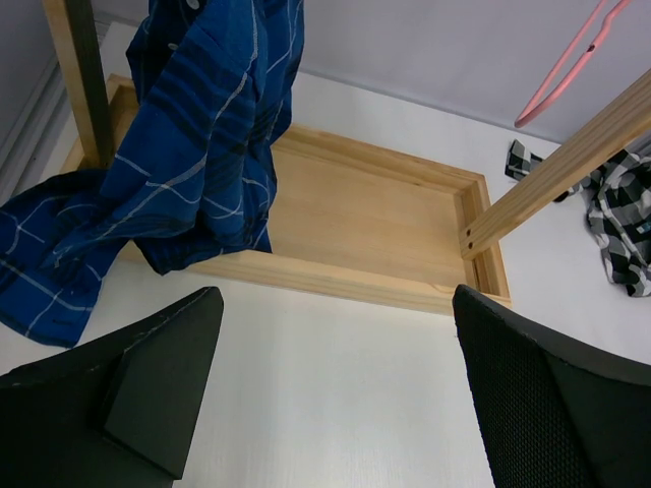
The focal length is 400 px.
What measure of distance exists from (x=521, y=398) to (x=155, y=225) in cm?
25.4

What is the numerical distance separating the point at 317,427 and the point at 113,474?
1.240 ft

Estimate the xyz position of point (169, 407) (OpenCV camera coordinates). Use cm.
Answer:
(-4.3, 4.3, 10.5)

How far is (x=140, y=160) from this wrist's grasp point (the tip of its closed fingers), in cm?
12.2

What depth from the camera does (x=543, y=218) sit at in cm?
72.9

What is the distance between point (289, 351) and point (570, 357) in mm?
403

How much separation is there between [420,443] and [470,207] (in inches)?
14.35

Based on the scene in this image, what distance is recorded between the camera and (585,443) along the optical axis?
0.07 metres

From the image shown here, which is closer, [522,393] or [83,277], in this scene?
[522,393]

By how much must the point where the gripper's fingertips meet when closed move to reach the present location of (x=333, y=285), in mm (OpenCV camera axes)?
(2, 30, 334)

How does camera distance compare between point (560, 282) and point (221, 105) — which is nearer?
point (221, 105)

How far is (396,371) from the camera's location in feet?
1.60

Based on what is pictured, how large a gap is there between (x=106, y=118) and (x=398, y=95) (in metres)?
0.56

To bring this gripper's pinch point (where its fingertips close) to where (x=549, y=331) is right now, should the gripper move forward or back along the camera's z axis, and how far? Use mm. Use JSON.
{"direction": "back", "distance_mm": 50}

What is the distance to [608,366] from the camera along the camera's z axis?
0.244 ft

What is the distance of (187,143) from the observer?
0.18 m

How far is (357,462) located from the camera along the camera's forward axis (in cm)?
42.2

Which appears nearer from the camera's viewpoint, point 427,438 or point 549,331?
point 549,331

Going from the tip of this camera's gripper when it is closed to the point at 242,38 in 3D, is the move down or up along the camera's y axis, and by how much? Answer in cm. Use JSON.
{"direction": "up", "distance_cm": 10.3}

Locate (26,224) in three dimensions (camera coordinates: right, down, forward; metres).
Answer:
(-0.310, -0.021, 0.401)

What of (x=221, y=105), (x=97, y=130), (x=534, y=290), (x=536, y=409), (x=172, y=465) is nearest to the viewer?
(x=536, y=409)

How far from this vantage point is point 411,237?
0.60 metres

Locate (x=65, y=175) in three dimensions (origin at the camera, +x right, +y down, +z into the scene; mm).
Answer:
(-275, -72, 408)

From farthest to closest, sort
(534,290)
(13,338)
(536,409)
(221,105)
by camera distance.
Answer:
1. (534,290)
2. (13,338)
3. (221,105)
4. (536,409)

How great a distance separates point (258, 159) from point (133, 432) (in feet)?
1.14

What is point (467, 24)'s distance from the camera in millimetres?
675

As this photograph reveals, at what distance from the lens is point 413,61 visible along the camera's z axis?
2.414ft
